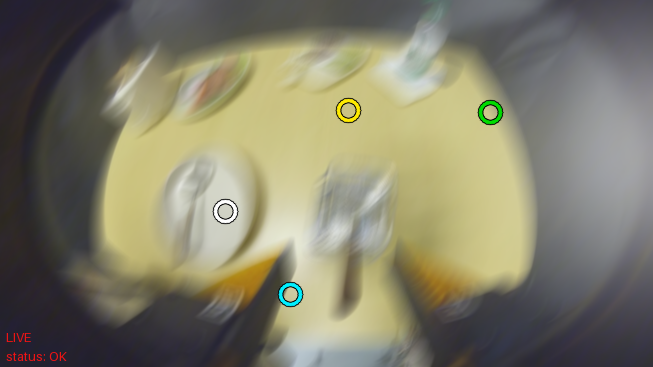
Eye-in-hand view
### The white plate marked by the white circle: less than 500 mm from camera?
yes

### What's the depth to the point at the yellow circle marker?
367 mm

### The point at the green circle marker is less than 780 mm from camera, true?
yes

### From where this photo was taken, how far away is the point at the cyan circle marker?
288 mm

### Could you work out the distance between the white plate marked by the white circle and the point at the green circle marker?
625 mm

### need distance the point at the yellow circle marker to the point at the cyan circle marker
390 mm

